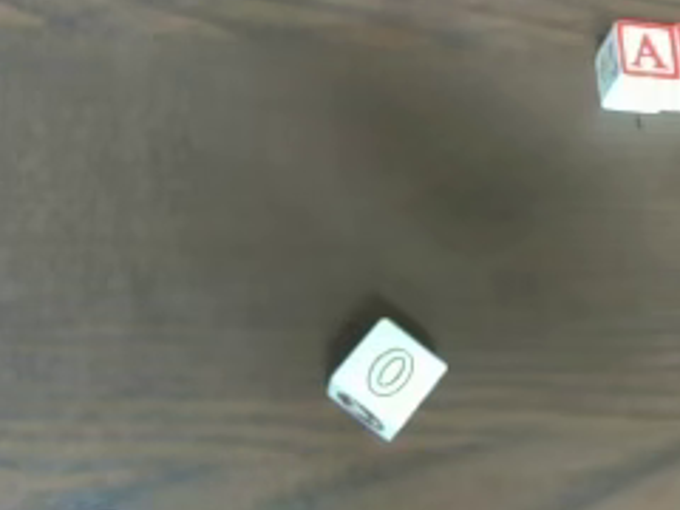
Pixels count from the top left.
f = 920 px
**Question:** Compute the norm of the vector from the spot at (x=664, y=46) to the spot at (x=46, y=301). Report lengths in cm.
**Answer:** Around 27.4 cm

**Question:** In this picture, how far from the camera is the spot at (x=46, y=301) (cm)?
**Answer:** Around 37.0 cm

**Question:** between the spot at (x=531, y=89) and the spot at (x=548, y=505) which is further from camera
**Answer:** The spot at (x=531, y=89)

